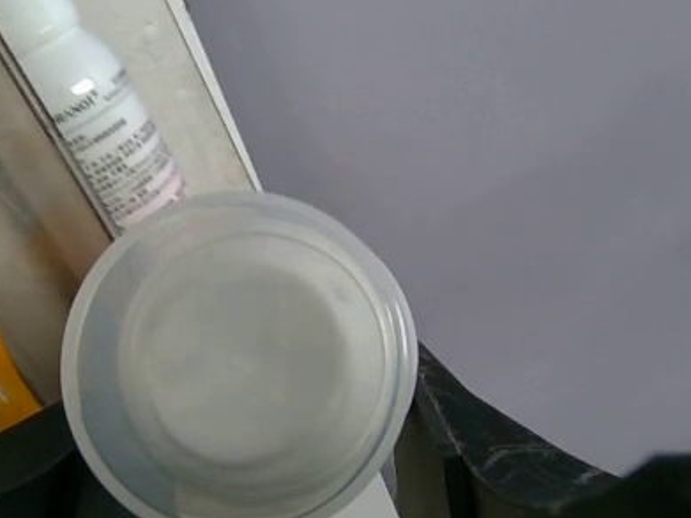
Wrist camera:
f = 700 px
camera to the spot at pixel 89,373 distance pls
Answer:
8.9cm
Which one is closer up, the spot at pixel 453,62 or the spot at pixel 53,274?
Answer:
the spot at pixel 53,274
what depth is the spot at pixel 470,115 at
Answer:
41.1cm
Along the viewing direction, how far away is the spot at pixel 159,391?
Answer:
9.1cm
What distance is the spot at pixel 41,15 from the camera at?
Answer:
18.4cm
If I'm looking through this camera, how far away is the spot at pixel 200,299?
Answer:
9.3cm
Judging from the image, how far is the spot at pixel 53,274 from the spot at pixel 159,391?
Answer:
14.3cm
